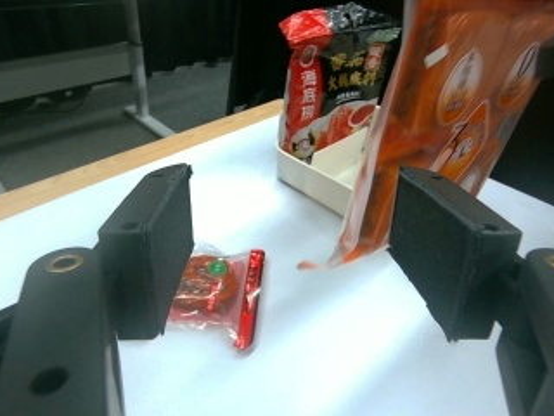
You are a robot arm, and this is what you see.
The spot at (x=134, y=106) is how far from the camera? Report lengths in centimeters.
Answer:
Maybe 197.2 centimeters.
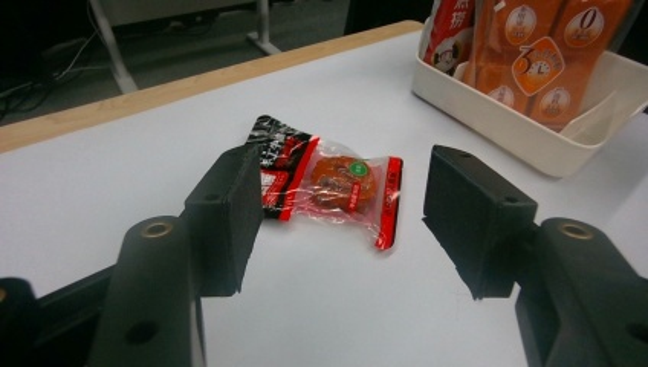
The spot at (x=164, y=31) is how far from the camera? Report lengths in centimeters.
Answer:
Maybe 190.2 centimeters.
